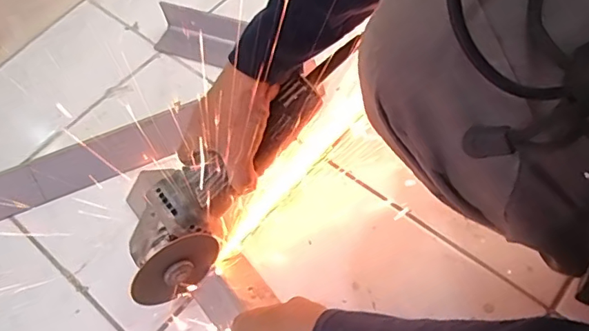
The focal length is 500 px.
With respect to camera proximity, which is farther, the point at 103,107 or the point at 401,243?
the point at 103,107

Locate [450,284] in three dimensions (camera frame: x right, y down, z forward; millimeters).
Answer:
(165, 126, 535)

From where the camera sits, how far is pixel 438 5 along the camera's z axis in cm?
24.7

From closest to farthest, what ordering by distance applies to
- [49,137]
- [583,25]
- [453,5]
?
[453,5] < [583,25] < [49,137]

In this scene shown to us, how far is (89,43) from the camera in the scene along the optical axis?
2.541 feet

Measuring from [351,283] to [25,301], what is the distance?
360mm

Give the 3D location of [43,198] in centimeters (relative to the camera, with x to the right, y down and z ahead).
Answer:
(-30.8, 4.0, 62.0)

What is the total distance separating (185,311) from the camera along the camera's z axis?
21.23 inches

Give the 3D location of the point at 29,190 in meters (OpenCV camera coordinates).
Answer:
(-0.323, 0.031, 0.614)

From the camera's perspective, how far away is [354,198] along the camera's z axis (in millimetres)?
582

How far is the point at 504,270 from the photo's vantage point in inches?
20.99

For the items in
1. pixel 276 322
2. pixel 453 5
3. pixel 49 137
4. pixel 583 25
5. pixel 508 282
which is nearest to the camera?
pixel 453 5

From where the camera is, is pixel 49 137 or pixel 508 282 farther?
pixel 49 137

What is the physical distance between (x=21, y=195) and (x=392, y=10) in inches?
20.93

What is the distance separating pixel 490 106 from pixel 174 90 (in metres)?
0.526

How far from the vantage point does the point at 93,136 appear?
67.3cm

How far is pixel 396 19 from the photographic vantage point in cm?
26.1

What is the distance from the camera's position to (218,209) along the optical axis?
0.503m

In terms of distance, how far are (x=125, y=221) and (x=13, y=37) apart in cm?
36.0

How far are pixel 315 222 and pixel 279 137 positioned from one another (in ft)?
0.423

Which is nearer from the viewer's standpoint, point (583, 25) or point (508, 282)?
point (583, 25)

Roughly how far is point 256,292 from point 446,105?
34.6 cm

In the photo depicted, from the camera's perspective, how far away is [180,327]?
0.531 m
